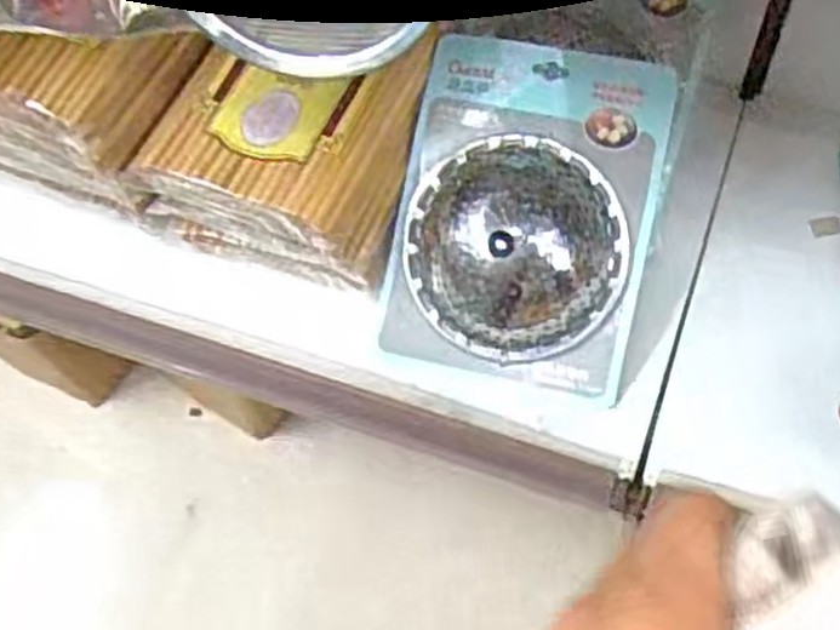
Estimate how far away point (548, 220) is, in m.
0.57
